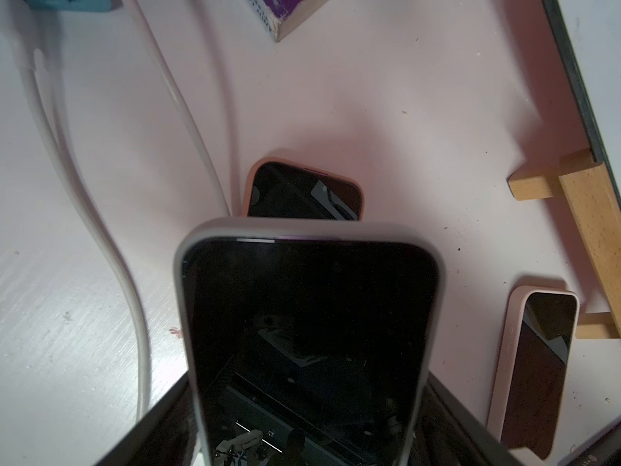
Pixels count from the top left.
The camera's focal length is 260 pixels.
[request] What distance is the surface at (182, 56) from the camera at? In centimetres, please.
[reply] ~13.9cm
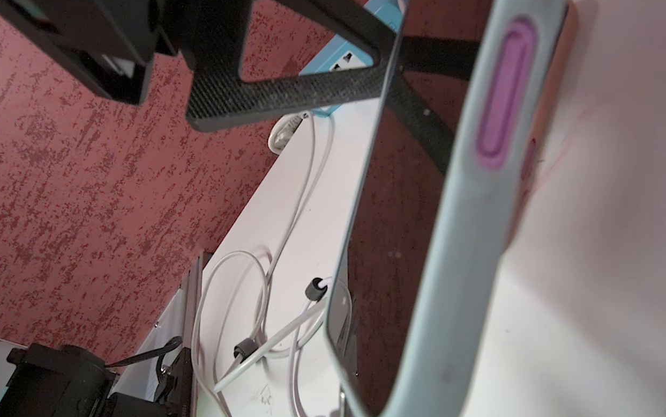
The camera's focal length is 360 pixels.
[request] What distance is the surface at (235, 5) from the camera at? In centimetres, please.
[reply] ~12.1cm
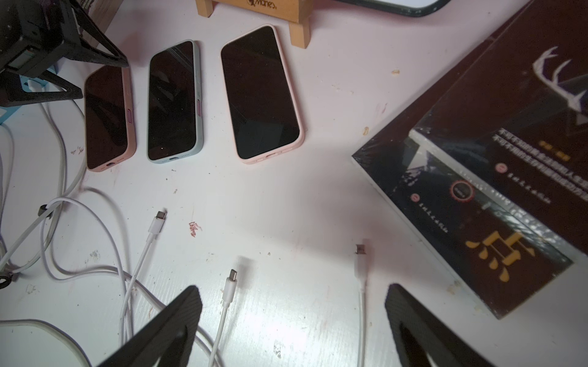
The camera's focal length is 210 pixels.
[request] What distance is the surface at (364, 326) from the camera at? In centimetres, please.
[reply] ~16.8cm
